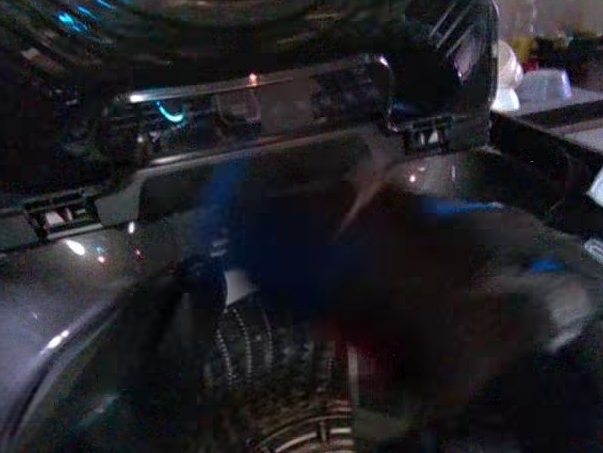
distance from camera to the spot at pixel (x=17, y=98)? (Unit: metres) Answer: 0.290 m
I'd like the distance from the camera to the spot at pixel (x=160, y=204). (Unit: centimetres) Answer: 37.3 cm
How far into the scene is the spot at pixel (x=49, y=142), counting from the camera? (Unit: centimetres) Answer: 31.6 cm
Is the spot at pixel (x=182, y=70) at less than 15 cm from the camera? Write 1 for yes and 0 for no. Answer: 0
